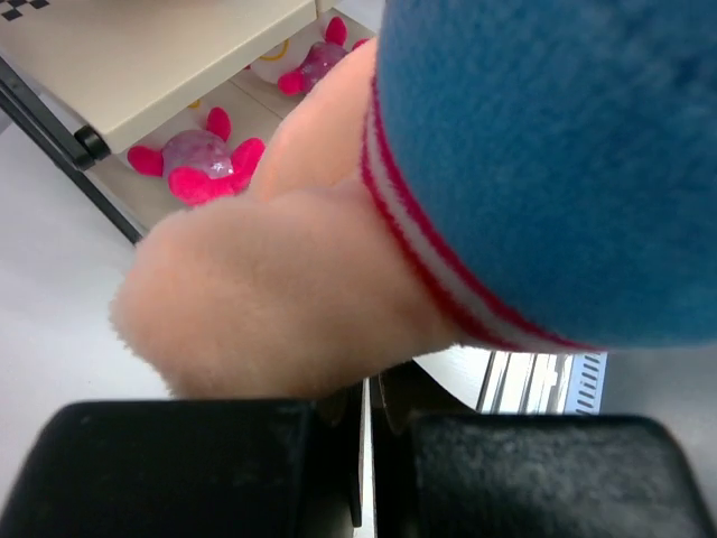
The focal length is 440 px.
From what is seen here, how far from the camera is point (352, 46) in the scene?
677mm

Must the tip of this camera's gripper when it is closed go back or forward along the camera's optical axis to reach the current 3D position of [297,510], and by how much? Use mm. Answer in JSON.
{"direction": "back", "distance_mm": 112}

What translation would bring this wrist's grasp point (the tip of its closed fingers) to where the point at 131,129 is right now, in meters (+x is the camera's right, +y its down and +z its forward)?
(-0.178, -0.126, 0.182)

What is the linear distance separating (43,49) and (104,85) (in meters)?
0.068

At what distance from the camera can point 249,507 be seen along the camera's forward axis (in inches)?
1.17

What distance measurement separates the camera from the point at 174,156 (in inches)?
18.90

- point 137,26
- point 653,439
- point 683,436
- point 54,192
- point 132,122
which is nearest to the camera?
point 653,439

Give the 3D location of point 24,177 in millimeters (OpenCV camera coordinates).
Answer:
(-439, -119, 558)

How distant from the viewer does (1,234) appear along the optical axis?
1.713 feet

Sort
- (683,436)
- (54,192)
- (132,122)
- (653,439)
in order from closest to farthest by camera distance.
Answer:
(653,439), (132,122), (683,436), (54,192)

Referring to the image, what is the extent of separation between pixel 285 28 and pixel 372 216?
1.259 feet

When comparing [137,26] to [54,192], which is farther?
[54,192]

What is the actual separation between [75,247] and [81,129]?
25.7cm

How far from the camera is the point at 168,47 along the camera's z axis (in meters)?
0.358

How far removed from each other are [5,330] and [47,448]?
22.84 inches

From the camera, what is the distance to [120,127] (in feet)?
1.057

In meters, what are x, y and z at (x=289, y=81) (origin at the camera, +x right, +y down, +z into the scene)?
(-0.096, -0.243, 0.563)

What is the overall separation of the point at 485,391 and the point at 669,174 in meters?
0.475

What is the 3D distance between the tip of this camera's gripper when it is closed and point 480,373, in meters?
0.386

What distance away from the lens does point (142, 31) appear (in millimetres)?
365

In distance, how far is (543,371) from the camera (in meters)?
0.505

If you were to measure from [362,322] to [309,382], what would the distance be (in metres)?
0.014

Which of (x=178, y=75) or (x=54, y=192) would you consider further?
(x=54, y=192)

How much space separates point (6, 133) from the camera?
58.6 cm

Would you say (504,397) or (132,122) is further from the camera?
(504,397)

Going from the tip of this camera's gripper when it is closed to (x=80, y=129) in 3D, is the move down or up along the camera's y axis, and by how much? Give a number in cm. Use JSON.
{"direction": "up", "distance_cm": 12.3}

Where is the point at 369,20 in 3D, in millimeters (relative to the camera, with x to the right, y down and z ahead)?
(8, -426, 744)
